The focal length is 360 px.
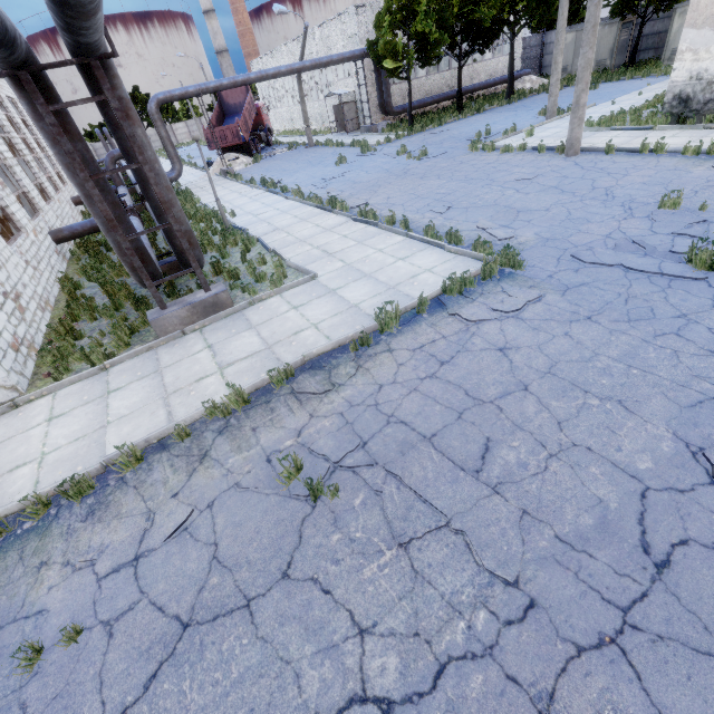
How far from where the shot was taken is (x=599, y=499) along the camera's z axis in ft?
11.8

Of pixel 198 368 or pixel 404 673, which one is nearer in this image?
pixel 404 673

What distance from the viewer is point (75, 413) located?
21.3ft

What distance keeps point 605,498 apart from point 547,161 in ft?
45.4

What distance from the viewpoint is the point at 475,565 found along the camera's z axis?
334 centimetres

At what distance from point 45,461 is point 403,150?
2036 centimetres

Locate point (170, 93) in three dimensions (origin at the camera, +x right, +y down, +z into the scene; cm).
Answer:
(-1130, -1596, 2159)

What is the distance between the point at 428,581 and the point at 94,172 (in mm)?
8419

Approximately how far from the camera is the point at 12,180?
14.9m

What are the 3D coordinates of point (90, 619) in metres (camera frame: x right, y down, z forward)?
(-2.70, 2.67, 3.63)

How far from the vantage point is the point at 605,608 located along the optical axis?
115 inches

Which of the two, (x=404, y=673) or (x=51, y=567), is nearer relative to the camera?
(x=404, y=673)

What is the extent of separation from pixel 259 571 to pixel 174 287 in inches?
352

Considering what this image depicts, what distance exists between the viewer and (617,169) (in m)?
11.1

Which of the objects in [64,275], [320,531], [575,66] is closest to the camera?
[320,531]

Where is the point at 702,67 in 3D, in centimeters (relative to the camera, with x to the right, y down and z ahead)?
(1207, -1012, 1248)

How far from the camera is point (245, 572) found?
369 centimetres

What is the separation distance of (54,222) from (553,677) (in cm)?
2249

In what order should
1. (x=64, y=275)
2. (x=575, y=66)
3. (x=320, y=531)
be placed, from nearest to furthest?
(x=320, y=531) < (x=64, y=275) < (x=575, y=66)

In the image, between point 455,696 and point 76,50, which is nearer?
point 455,696

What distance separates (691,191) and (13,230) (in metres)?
21.0

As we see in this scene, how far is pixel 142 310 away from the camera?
29.7 feet

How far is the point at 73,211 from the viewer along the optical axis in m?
22.2
